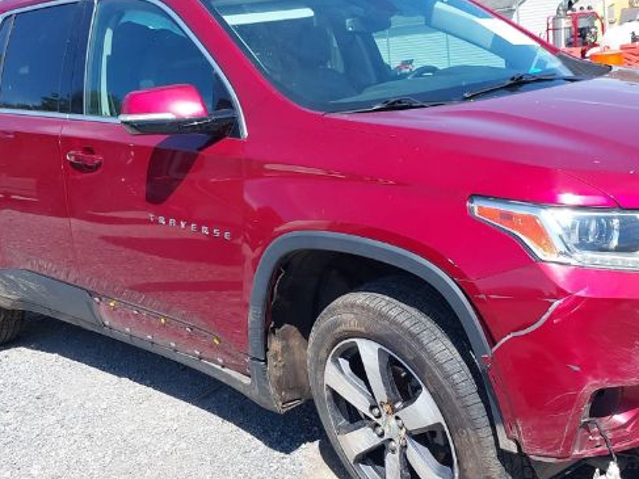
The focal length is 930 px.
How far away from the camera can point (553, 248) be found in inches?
97.7

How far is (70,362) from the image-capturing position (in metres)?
5.36

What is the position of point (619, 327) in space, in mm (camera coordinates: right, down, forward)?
(801, 235, 2444)

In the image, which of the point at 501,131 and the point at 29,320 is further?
the point at 29,320

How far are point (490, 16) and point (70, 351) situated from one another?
3102 mm

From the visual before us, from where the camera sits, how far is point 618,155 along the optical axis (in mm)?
2616

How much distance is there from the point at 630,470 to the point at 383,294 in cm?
124

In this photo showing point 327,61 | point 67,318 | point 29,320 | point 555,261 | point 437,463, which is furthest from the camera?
point 29,320

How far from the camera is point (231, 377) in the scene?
366 cm

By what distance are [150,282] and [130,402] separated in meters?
1.06

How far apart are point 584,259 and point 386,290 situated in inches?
29.3

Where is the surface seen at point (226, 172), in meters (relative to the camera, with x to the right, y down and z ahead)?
(-0.33, -0.24, 3.36)

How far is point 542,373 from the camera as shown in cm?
254

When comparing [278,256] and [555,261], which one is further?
[278,256]

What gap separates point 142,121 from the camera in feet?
10.7

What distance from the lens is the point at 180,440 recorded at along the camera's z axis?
165 inches

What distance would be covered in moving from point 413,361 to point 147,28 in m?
1.93

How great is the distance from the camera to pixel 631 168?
100 inches

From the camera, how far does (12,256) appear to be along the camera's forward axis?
4808 mm

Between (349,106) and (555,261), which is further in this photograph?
(349,106)

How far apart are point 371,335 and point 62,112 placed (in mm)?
2040

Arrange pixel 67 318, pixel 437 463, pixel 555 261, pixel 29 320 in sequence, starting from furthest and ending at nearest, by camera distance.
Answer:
pixel 29 320 → pixel 67 318 → pixel 437 463 → pixel 555 261

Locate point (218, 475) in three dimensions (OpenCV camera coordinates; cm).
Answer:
(-41, 96, 382)
